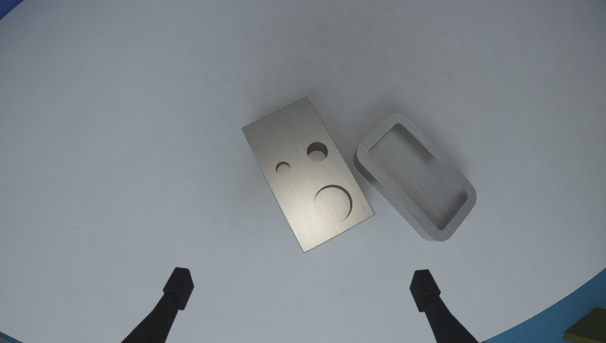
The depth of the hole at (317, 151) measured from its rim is 18 mm.
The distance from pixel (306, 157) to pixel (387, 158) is 59 mm.
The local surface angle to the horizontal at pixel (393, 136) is 0°.
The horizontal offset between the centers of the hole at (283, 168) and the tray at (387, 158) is 91 mm.
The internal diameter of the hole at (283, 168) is 9 mm.
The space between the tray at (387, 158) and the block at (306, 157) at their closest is 10 mm.
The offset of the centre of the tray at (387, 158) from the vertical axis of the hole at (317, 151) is 71 mm.
